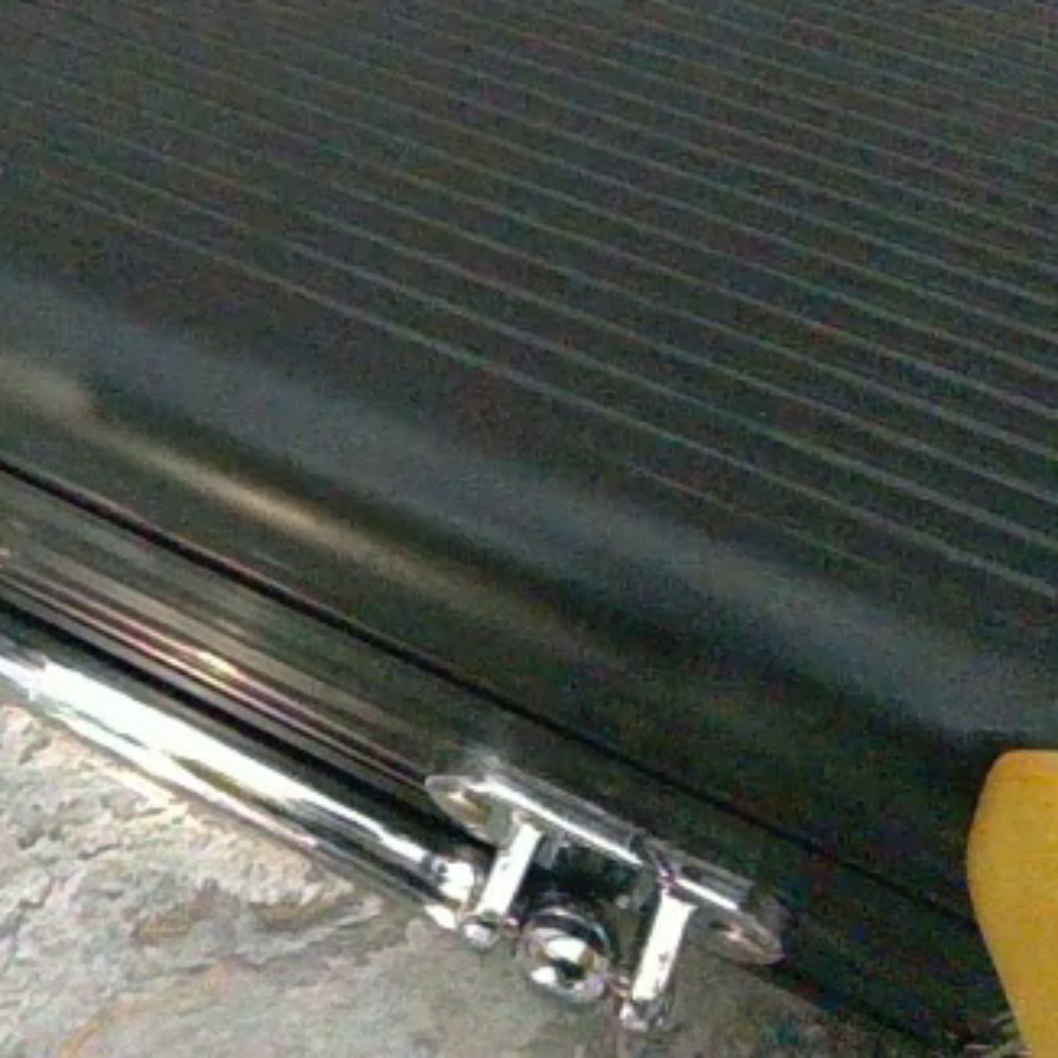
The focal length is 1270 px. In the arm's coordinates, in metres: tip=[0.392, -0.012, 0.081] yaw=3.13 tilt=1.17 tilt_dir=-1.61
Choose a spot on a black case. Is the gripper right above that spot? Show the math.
Black case: at (540, 53)
Going straight down, the gripper lands at: (340, 1043)
Error right in the picture ≈ 0.021 m
Error up in the picture ≈ 0.085 m
Picture right, in the arm's axes = (cos(yaw), sin(yaw)) = (cos(3.13), sin(3.13)) = (-1.000, 0.012)
Picture up, in the arm's axes = (-sin(yaw), cos(yaw)) = (-0.012, -1.000)
Move = error right × picture right + error up × picture up = 0.021 × (-1.000, 0.012) + 0.085 × (-0.012, -1.000) = (-0.022, -0.085) m
Goal = tip + move = (0.392, -0.012) + (-0.022, -0.085) = (0.370, -0.097) m
Length of the move = √((-0.022)² + (-0.085)²) = 0.088 m
Lined up (within 0.02 m)? 0.088 ≥ 0.02, so no
